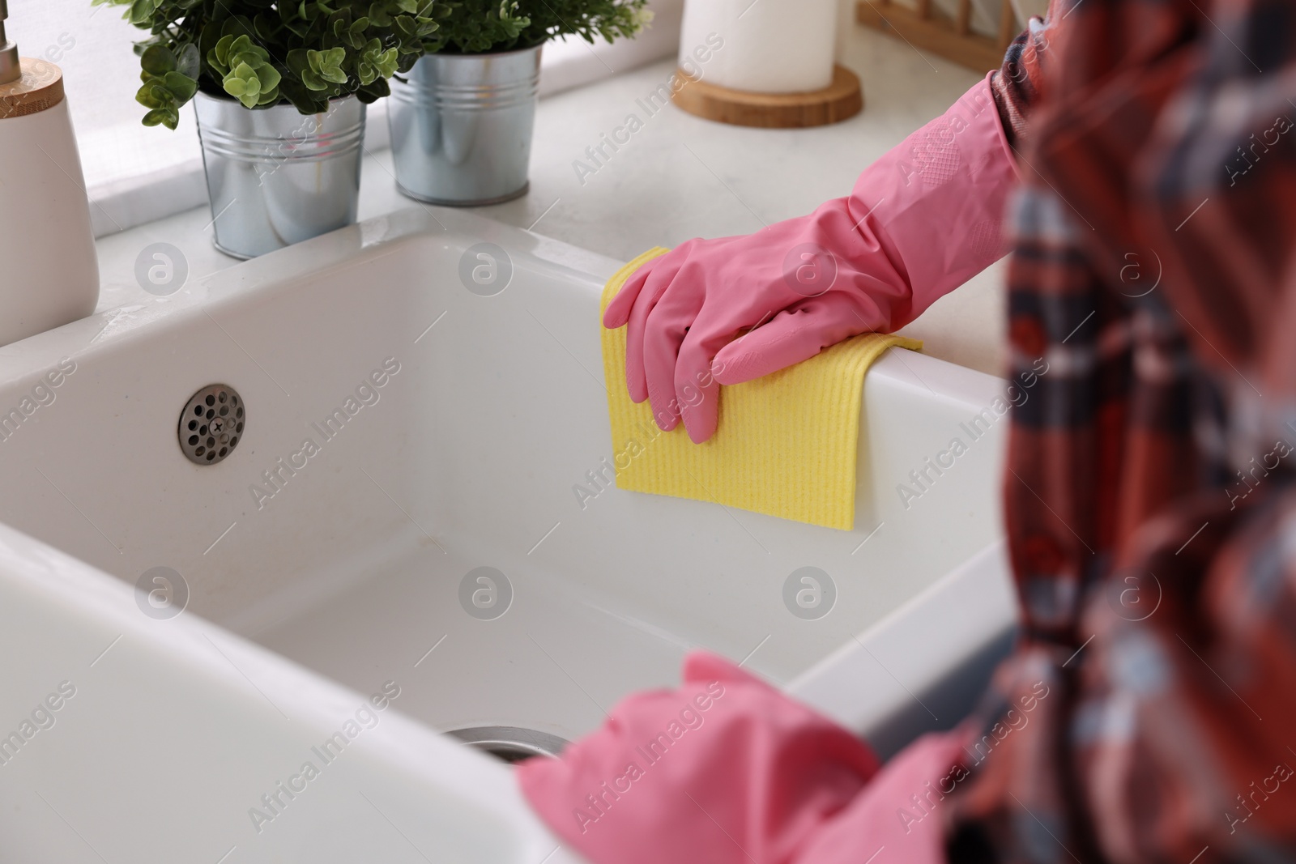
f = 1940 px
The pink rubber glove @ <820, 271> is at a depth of 1147 mm.
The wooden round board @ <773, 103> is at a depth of 1596 mm.
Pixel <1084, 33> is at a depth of 704 mm.
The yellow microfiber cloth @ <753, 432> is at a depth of 1176 mm.
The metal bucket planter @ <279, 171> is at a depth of 1257 mm.
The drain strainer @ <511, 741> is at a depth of 1176 mm.
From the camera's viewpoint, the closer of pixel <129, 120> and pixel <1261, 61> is pixel <1261, 61>.
